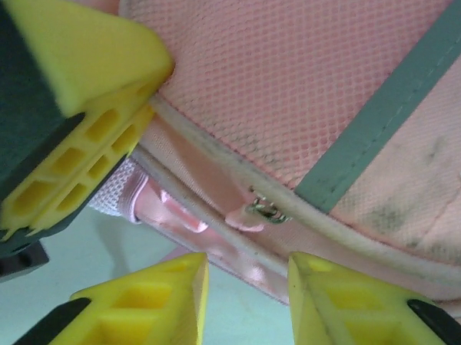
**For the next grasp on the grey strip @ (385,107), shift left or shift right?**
Right!

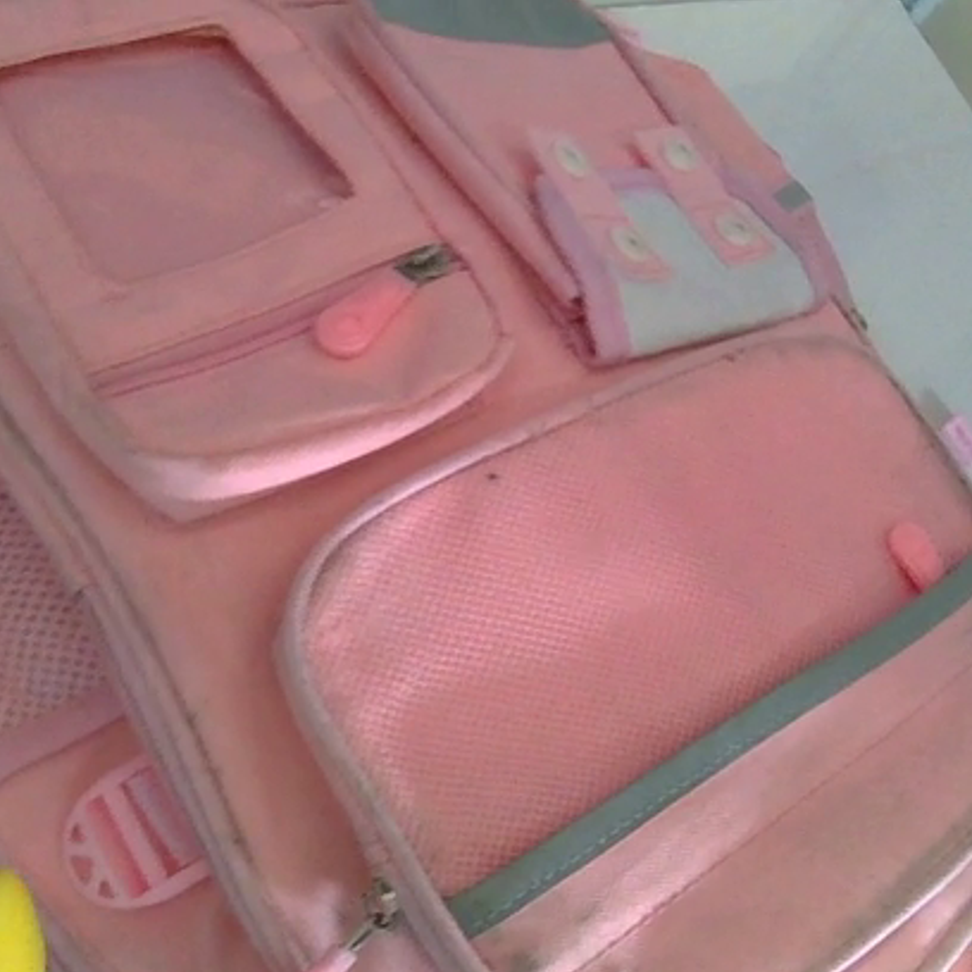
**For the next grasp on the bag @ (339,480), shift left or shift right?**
Left!

